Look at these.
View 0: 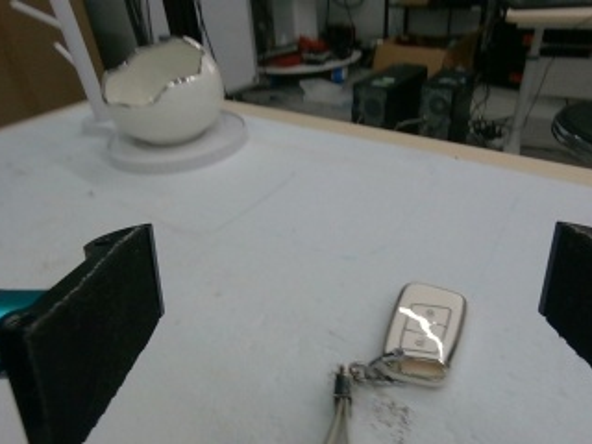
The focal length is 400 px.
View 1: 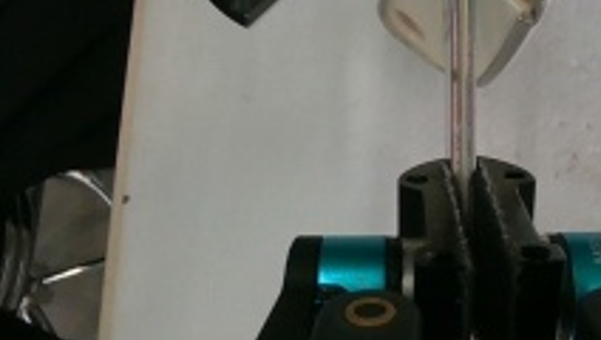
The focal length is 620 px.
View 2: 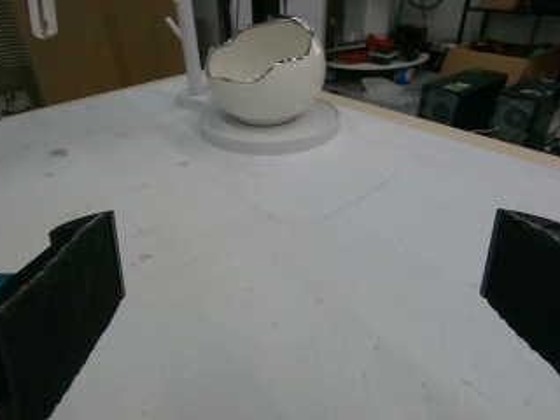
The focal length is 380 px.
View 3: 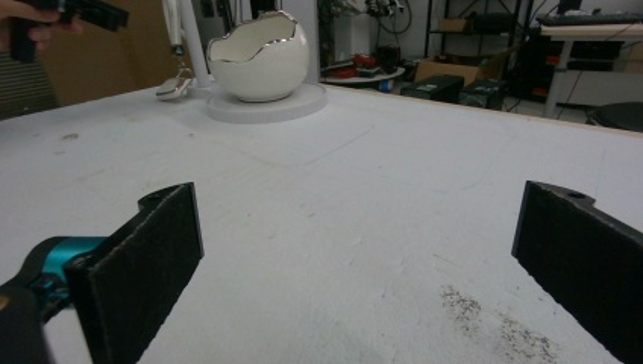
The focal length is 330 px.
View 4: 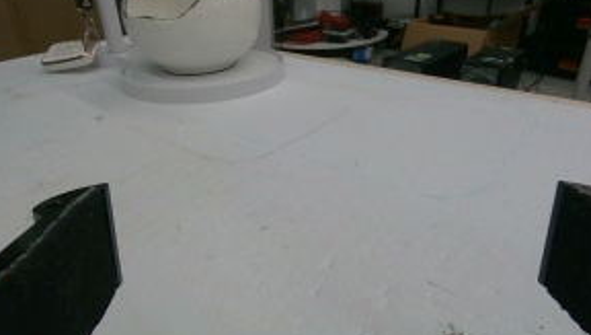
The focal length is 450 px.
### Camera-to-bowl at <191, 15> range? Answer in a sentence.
From the look of it, the bowl at <191, 15> is 38.0 cm from the camera.

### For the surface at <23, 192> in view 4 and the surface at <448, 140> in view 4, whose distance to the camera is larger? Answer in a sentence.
Of the surface at <23, 192> in view 4 and the surface at <448, 140> in view 4, the one sitting further away is the surface at <448, 140> in view 4.

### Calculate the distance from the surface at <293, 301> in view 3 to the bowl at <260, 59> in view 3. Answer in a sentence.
Taking depth into account, the surface at <293, 301> in view 3 and the bowl at <260, 59> in view 3 are 30.3 cm apart.

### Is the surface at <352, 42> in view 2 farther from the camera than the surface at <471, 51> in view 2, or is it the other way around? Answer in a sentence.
Of the surface at <352, 42> in view 2 and the surface at <471, 51> in view 2, the one with the larger depth is the surface at <352, 42> in view 2.

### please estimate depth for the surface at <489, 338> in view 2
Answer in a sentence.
Looking through the camera, the surface at <489, 338> in view 2 is about 21.0 cm away.

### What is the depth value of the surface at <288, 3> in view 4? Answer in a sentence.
In camera coordinates, the surface at <288, 3> in view 4 has a depth of 328.9 cm.

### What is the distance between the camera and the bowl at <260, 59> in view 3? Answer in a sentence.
The distance from the camera to the bowl at <260, 59> in view 3 is 38.3 cm.

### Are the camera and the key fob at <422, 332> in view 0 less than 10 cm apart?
No

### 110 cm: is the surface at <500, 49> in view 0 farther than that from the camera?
Yes

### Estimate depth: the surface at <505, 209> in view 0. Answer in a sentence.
Looking through the camera, the surface at <505, 209> in view 0 is about 33.2 cm away.

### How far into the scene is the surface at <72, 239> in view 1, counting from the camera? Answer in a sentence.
The surface at <72, 239> in view 1 is at a depth of 90.5 cm.

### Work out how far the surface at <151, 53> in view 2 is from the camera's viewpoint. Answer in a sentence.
The camera is separated from the surface at <151, 53> in view 2 by 152.8 cm.

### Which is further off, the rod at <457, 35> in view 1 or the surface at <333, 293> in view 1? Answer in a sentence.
Depth comparison of the rod at <457, 35> in view 1 and the surface at <333, 293> in view 1: the farther is the rod at <457, 35> in view 1.

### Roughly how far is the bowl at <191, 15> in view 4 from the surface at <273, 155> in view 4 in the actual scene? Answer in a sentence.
The Euclidean distance from the bowl at <191, 15> in view 4 to the surface at <273, 155> in view 4 measures 16.3 cm.

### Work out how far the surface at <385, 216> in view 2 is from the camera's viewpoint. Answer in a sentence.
The depth of the surface at <385, 216> in view 2 is 30.7 cm.

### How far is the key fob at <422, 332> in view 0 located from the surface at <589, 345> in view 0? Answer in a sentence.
The key fob at <422, 332> in view 0 and the surface at <589, 345> in view 0 are 14.6 cm apart.

